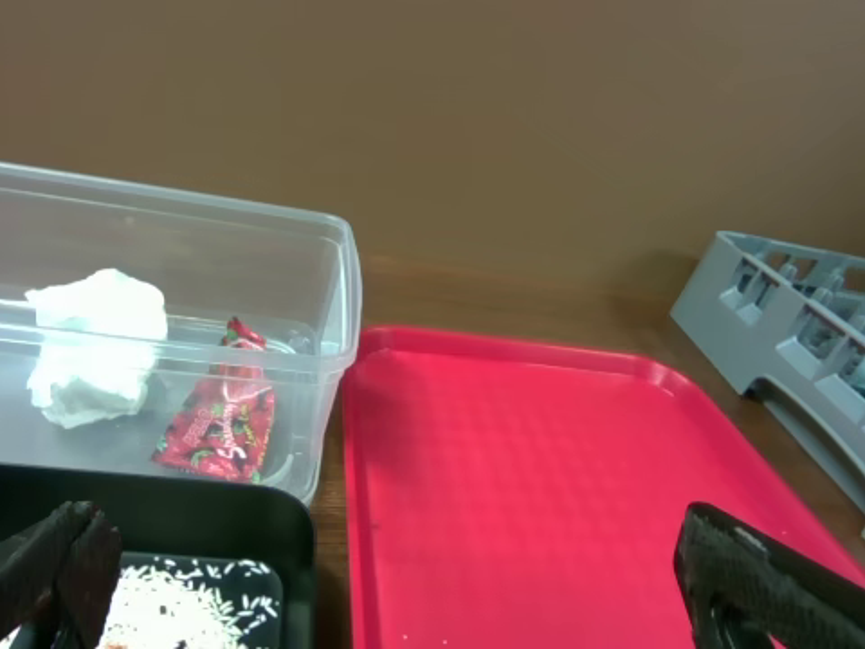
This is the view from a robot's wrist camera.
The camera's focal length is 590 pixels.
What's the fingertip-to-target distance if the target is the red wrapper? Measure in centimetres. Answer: The Euclidean distance from the gripper fingertips to the red wrapper is 24.8 centimeters.
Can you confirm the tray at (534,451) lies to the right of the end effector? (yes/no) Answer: Yes.
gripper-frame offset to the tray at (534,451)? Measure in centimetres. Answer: Measured from the fingertips in the end effector's frame, the tray at (534,451) lies 9.1 centimeters right, 17.6 centimeters down and 24.5 centimeters forward.
